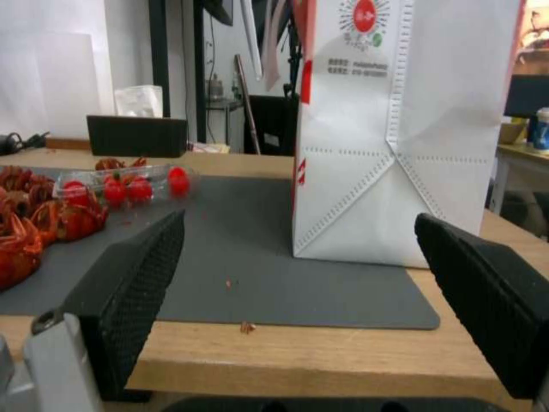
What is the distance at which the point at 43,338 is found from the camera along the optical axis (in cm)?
6.3

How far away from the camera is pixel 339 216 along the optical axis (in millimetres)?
299

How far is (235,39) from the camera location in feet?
8.762

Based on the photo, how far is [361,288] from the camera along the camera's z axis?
10.57 inches

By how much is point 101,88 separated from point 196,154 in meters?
0.300

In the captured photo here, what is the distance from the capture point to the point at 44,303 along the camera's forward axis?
0.231 meters

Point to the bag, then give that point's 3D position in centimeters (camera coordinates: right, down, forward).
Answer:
(400,143), at (12.6, -4.7, 27.8)

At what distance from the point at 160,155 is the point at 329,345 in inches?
26.11

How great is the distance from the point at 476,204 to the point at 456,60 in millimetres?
112

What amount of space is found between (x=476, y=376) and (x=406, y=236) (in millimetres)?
131

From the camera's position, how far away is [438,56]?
0.257m

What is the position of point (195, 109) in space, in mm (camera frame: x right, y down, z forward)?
(-413, -371, 1407)

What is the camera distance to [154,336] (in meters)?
0.206

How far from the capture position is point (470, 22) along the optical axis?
0.810 feet

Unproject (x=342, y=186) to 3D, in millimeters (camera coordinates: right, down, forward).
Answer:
(70, -15, 291)

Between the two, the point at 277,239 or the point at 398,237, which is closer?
the point at 398,237

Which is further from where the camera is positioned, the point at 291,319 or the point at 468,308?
the point at 291,319

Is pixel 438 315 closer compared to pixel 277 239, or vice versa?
pixel 438 315
